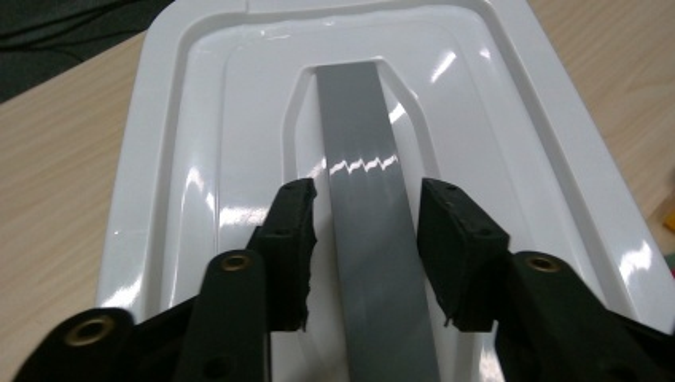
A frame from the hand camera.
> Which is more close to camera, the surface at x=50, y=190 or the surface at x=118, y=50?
It's the surface at x=50, y=190.
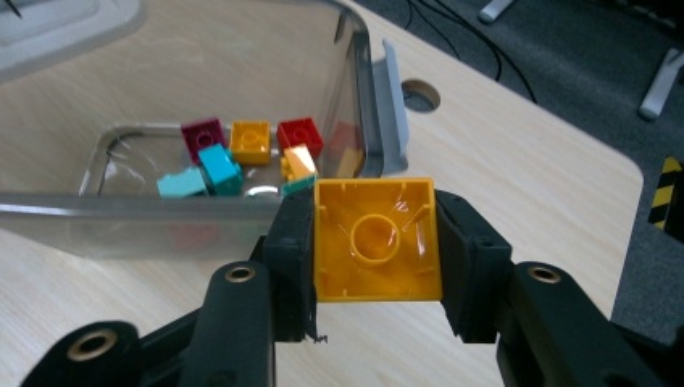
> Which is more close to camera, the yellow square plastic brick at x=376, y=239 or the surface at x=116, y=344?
It's the surface at x=116, y=344.
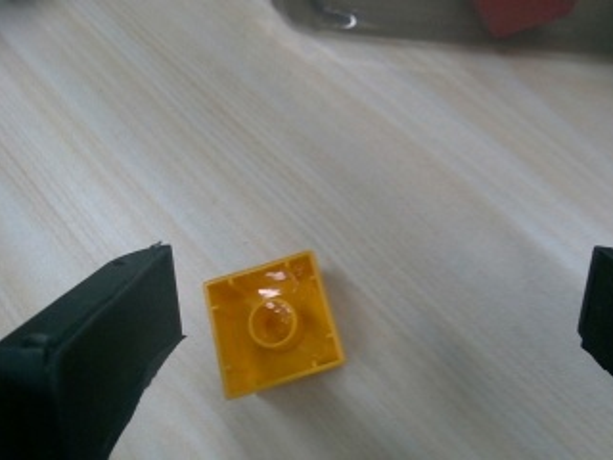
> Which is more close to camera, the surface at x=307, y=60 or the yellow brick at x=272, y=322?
It's the yellow brick at x=272, y=322.
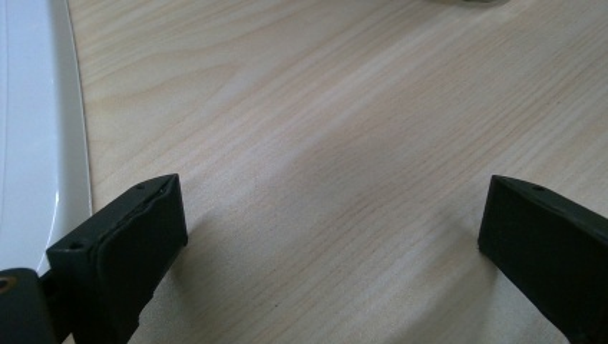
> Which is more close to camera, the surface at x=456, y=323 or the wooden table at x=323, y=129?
It's the surface at x=456, y=323.
